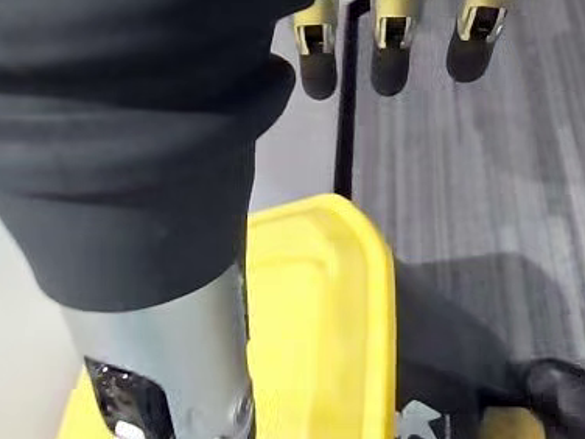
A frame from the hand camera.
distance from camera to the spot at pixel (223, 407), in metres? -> 0.074 m
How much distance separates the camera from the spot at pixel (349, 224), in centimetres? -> 31.8 cm
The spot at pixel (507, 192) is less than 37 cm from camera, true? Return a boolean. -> false
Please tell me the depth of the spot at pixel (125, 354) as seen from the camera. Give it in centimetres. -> 6.3 cm
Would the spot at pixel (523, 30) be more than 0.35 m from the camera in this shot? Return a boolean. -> true
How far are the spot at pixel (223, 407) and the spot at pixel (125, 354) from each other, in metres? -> 0.019 m
